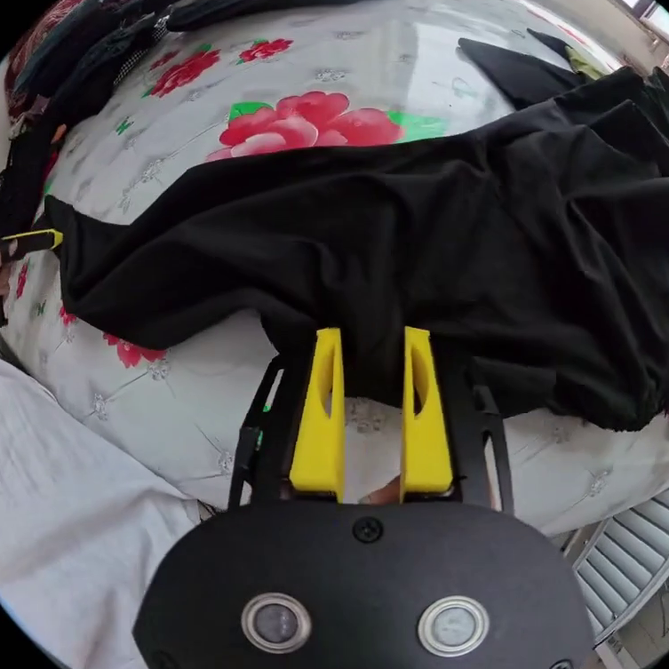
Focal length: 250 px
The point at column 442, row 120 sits 21.7 centimetres from the camera.
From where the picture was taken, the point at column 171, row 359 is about 23.0 centimetres away.
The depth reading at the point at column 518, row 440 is 20.0 centimetres.
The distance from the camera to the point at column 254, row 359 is 21.8 centimetres.
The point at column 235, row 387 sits 22.0 centimetres from the camera.
